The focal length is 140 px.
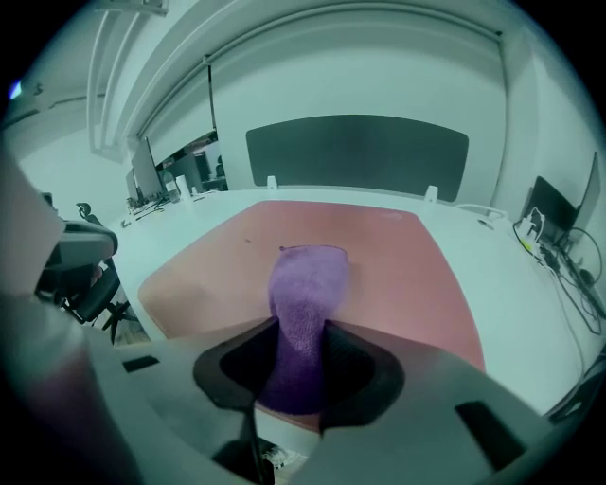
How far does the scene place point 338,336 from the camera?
0.074 metres

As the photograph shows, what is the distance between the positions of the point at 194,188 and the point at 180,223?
525 millimetres

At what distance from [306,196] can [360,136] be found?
256mm

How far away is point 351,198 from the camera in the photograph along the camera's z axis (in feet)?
1.313

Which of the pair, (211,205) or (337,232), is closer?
(337,232)

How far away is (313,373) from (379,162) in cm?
52.0

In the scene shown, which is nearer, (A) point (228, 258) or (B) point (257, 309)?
(B) point (257, 309)

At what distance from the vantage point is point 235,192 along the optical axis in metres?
0.619

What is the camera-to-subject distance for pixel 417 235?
0.702 ft

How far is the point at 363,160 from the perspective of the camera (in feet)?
1.298

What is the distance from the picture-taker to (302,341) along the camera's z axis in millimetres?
84

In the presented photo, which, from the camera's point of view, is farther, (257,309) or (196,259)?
(196,259)

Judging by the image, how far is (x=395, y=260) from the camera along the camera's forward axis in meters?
0.169

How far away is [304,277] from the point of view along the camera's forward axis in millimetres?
116

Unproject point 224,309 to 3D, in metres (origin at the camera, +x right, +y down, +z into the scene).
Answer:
(-0.079, 0.063, 0.129)

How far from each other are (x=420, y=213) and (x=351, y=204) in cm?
18.2

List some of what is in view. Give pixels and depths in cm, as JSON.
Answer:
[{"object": "cloth", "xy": [303, 314], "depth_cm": 9.7}]

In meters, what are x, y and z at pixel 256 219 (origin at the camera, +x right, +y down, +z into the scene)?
(-0.106, -0.065, 0.312)
